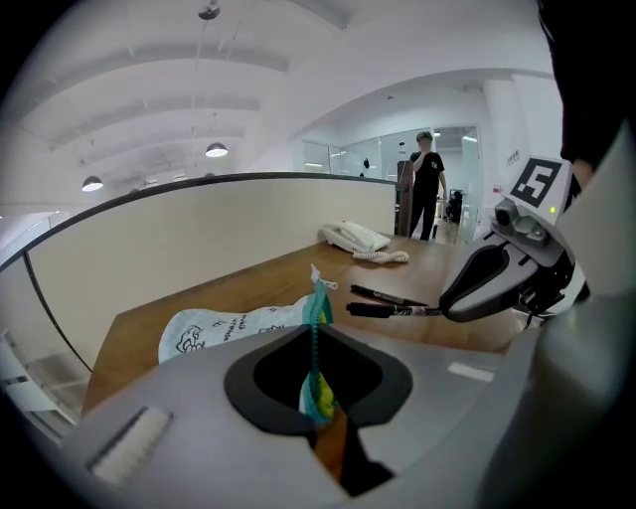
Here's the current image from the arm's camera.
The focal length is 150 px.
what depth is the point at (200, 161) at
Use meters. 3.680
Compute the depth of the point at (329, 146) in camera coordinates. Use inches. 150.4
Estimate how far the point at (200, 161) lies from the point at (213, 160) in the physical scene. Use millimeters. 431
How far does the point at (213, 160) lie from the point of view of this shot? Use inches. 152.6
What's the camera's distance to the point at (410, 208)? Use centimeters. 152.4
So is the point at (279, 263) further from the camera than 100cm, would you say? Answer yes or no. No
